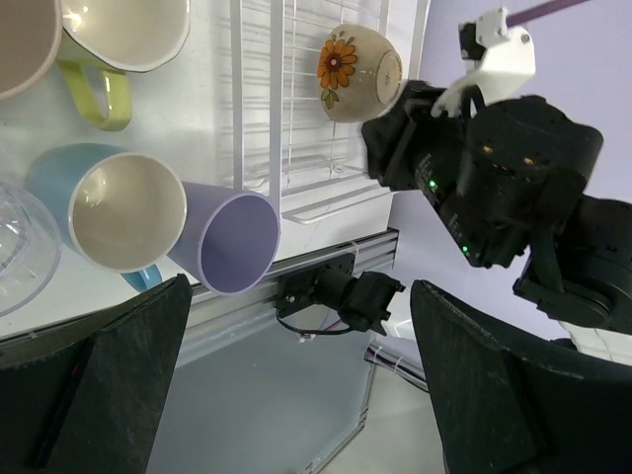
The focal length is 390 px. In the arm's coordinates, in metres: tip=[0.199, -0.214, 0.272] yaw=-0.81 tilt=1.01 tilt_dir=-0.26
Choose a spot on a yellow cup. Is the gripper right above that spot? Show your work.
Yellow cup: pixel (118, 39)
Going straight down, the gripper lands at: (36, 177)
Error right in the image ~ 0.056 m
Error up in the image ~ 0.093 m
Image right, in the arm's axes = (cos(yaw), sin(yaw)) = (cos(-0.81), sin(-0.81)) = (0.689, -0.724)
Image up, in the arm's axes = (-sin(yaw), cos(yaw)) = (0.724, 0.689)
Move = error right * image right + error up * image up = 0.056 * (0.689, -0.724) + 0.093 * (0.724, 0.689) = (0.106, 0.024) m
New position = tip + move = (0.199, -0.214) + (0.106, 0.024) = (0.305, -0.190) m
Length of the move = sqrt(0.106**2 + 0.024**2) = 0.109 m
Lined up (within 0.02 m)? 0.109 >= 0.02, so no
